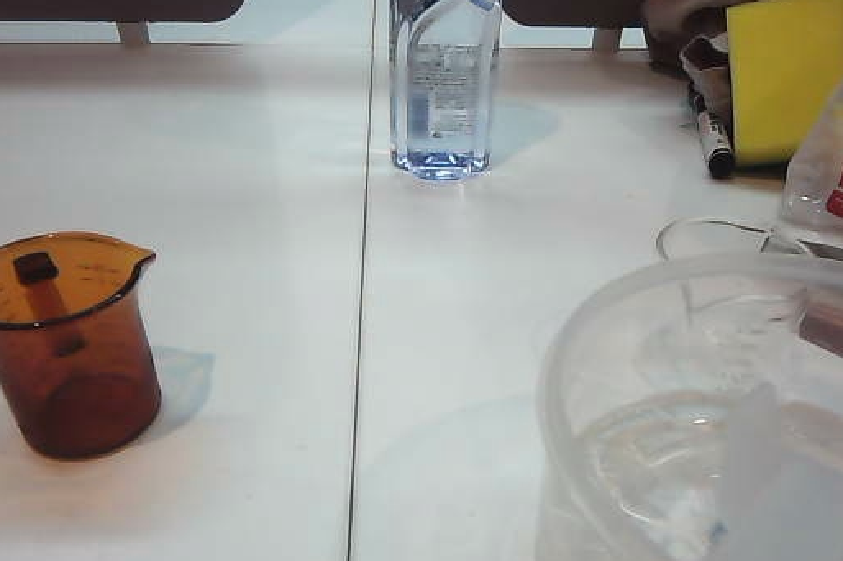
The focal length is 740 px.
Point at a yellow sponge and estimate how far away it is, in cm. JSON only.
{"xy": [789, 64], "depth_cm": 44.4}
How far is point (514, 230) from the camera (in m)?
0.404
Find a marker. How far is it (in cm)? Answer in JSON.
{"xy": [709, 130], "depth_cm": 48.3}
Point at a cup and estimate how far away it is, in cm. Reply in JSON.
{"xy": [61, 351], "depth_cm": 23.6}
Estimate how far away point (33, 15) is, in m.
0.593
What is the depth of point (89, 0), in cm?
59.0
